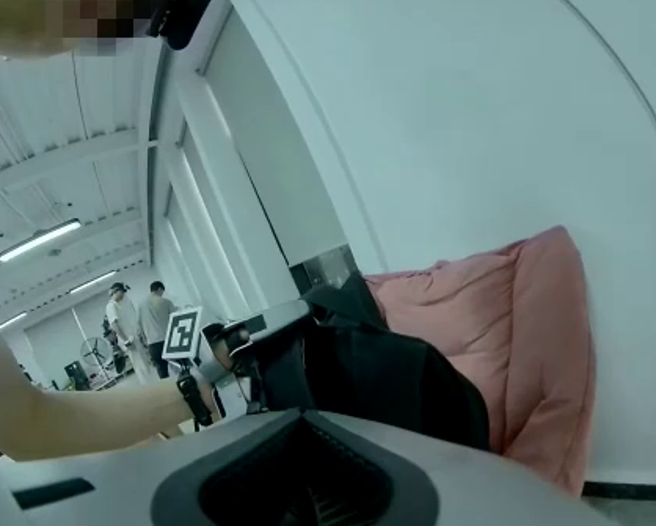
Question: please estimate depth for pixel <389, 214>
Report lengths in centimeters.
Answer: About 69.5 centimeters

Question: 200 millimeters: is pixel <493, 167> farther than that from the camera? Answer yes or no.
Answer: Yes

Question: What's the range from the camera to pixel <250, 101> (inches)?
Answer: About 48.1 inches

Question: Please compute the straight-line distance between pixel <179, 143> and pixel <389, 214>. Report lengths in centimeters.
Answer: About 244.8 centimeters

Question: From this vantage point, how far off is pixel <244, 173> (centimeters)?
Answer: About 147.9 centimeters

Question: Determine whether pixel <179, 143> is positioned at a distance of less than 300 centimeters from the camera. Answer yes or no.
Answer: Yes

